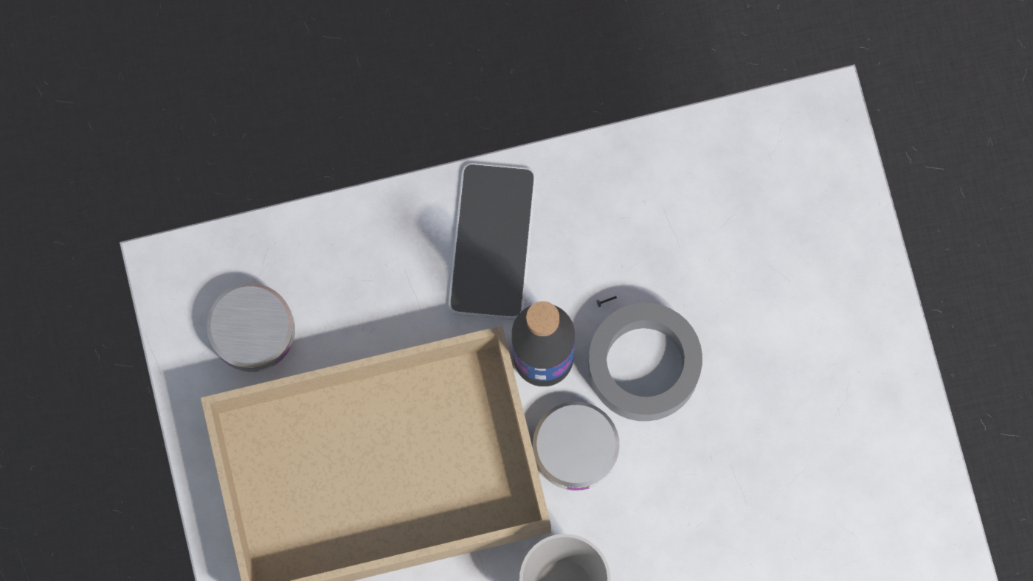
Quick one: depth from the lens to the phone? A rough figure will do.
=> 2.8 metres.
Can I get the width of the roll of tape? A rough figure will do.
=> 0.1 metres.
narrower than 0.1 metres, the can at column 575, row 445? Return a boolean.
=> True
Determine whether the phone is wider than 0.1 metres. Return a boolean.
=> False
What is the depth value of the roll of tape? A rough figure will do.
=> 2.7 metres.
